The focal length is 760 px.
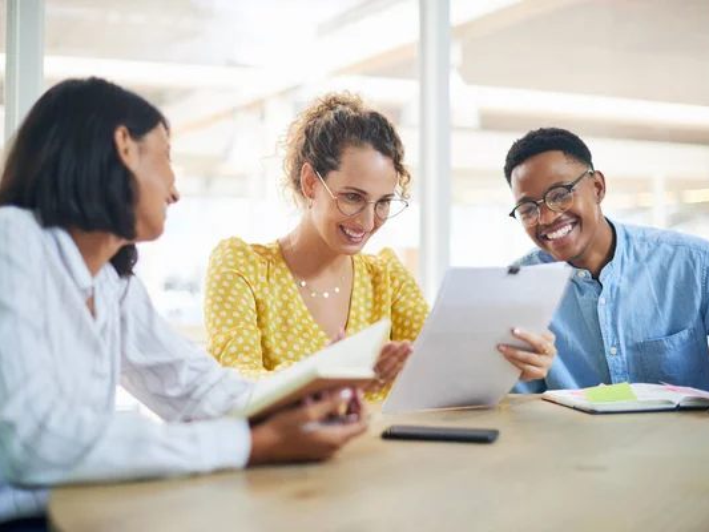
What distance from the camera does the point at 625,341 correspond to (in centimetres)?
195

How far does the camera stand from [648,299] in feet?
6.49

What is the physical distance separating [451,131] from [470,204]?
32 cm

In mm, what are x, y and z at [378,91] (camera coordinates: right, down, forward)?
(96, -704, 3047)

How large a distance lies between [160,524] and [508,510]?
382mm

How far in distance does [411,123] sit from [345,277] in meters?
1.16

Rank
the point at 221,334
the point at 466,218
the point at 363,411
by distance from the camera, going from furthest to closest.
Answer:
the point at 466,218 → the point at 221,334 → the point at 363,411

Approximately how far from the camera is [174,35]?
8.85 ft

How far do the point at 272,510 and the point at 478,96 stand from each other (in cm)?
259

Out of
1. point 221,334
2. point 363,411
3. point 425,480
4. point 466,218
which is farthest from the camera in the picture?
point 466,218

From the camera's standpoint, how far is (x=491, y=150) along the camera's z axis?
125 inches

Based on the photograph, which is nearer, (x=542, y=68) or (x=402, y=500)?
(x=402, y=500)

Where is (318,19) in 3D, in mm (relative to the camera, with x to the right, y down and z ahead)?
(-139, -953, 2924)

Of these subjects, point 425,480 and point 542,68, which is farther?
point 542,68

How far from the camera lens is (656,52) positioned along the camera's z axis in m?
3.58

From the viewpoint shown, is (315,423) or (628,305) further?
(628,305)

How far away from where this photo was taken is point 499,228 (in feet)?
10.5

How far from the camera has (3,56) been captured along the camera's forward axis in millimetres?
2368

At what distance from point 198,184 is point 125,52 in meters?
0.52

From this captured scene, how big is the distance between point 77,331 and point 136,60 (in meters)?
1.81

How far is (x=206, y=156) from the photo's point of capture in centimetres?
279

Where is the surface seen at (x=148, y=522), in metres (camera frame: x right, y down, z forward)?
(-0.22, 0.27, 0.80)

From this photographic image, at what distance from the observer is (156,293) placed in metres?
2.73
